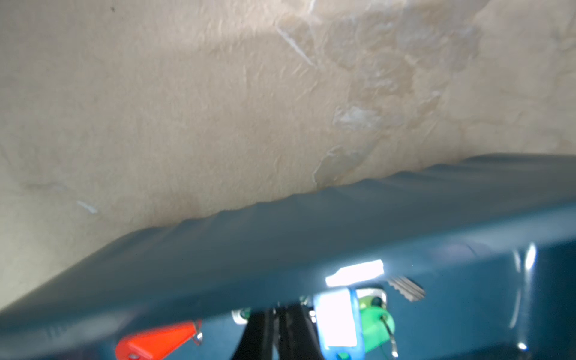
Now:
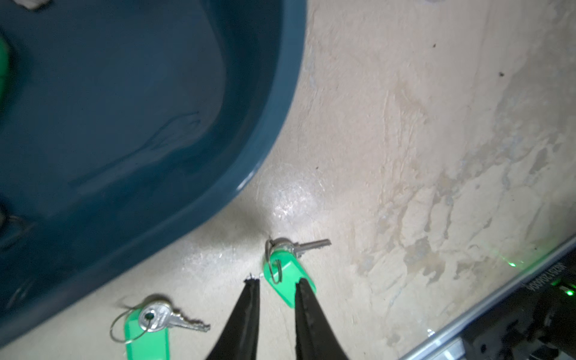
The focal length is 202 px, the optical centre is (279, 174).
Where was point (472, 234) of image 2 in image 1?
out of view
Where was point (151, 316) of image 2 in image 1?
out of view
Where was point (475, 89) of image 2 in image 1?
out of view
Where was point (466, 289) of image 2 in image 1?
out of view
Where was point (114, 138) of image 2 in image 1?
out of view
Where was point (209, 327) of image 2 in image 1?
out of view
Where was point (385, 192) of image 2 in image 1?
out of view
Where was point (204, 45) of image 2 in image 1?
[514, 345]
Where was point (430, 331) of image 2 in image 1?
out of view
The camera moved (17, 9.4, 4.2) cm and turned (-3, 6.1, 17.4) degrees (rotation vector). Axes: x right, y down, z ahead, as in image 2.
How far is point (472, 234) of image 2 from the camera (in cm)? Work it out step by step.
Same point in image 1: out of view, so can't triangulate
Depth: about 16.2 cm
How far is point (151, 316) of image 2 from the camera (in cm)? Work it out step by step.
Same point in image 1: out of view, so can't triangulate
Depth: about 10.9 cm
